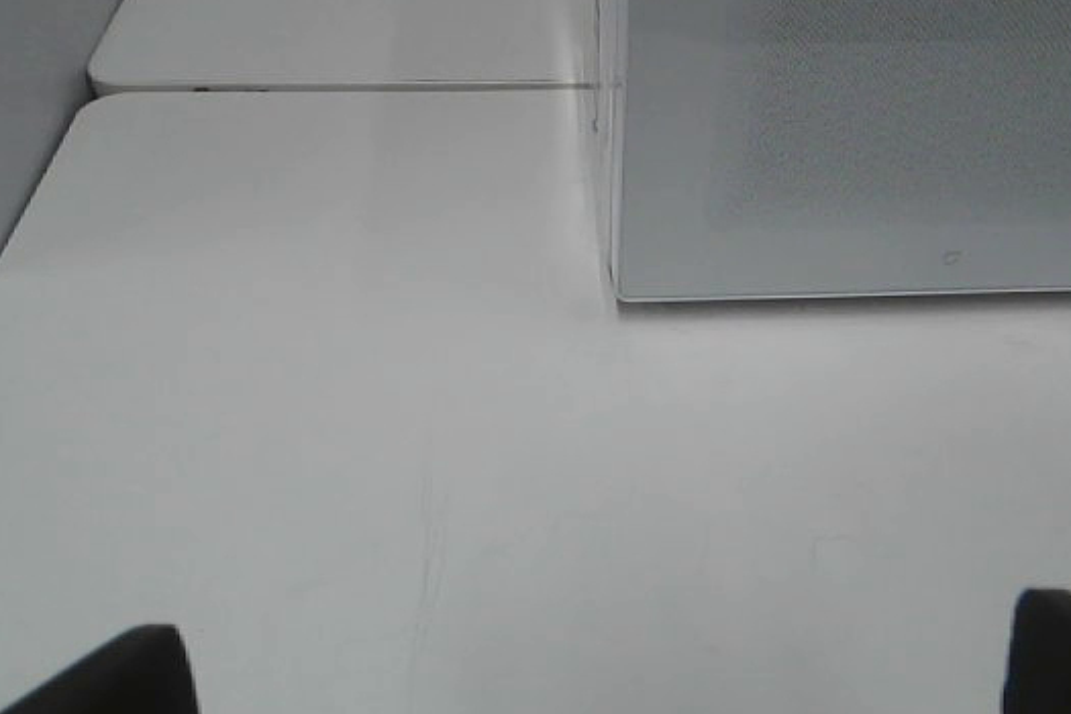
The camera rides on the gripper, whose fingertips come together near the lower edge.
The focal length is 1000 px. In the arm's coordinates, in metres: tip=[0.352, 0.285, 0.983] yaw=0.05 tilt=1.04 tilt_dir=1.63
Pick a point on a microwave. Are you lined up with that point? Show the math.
Microwave: pixel (939, 154)
Spot straight below the gripper: below the picture
Gap right in the picture ~ 0.158 m
Gap up in the picture ~ 0.355 m
Picture right, in the arm's axes = (cos(yaw), sin(yaw)) = (cos(0.05), sin(0.05)) = (0.999, 0.050)
Picture up, in the arm's axes = (-sin(yaw), cos(yaw)) = (-0.050, 0.999)
Move = gap right * picture right + gap up * picture up = 0.158 * (0.999, 0.050) + 0.355 * (-0.050, 0.999) = (0.140, 0.363) m
New position = tip + move = (0.352, 0.285) + (0.140, 0.363) = (0.492, 0.648) m
Length of the move = sqrt(0.140**2 + 0.363**2) = 0.389 m
Lined up (within 0.02 m)? 0.389 >= 0.02, so no
